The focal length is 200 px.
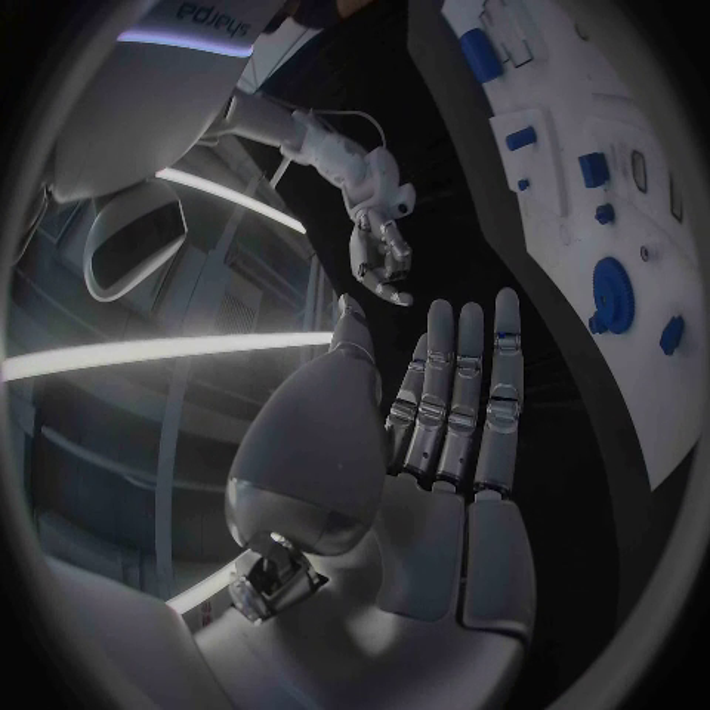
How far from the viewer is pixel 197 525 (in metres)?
1.33

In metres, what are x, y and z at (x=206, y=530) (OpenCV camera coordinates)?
(-1.511, 1.387, 1.385)

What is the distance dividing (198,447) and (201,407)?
0.32 meters

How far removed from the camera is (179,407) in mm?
1397

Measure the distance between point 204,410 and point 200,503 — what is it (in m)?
0.76

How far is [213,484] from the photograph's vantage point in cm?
155.6

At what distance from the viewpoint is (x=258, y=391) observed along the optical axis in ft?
6.88

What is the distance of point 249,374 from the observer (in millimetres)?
2053

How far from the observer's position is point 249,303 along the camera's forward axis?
2395mm

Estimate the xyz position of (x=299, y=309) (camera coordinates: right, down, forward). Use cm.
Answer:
(-88.0, -54.8, 292.4)

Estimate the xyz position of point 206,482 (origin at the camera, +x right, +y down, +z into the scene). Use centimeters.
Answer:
(-148.9, 99.6, 150.5)

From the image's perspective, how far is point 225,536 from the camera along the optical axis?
150.5 cm

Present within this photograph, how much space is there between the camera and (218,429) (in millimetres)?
1674

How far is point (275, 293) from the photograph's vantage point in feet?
8.86
